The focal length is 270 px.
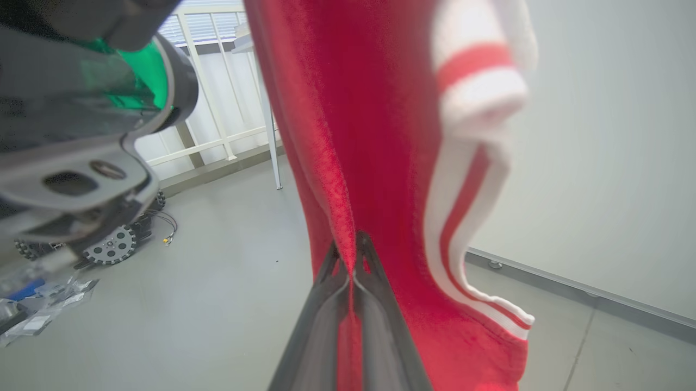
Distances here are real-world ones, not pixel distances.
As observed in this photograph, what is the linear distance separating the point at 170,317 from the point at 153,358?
0.109 meters

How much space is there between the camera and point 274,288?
73.1 centimetres

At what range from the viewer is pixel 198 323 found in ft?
2.162

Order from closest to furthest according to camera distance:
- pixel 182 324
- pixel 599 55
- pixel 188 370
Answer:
pixel 599 55, pixel 188 370, pixel 182 324

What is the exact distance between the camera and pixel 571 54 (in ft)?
1.361

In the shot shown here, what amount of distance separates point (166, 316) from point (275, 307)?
0.935 ft

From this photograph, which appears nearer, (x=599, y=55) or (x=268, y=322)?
(x=599, y=55)

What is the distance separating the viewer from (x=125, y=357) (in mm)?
589

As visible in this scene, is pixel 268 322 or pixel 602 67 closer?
pixel 602 67

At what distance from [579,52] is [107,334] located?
1.145 m

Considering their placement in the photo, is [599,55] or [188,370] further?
[188,370]

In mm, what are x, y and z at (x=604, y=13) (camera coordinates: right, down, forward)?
(383, -307, 372)

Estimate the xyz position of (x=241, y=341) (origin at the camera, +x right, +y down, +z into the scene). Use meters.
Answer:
(-0.246, 0.284, 0.606)

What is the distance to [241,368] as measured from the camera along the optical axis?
1.830 ft

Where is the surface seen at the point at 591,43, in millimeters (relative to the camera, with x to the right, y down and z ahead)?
(379, -273, 394)

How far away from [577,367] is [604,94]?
499 millimetres

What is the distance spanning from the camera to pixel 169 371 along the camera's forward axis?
1.833 ft

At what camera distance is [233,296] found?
71.8 cm

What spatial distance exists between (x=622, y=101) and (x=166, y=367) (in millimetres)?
991

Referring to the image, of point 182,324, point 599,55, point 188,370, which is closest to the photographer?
point 599,55

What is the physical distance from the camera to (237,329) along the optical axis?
0.633 metres

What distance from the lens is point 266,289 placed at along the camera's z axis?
2.395 feet

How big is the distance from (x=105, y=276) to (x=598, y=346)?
1.314 metres
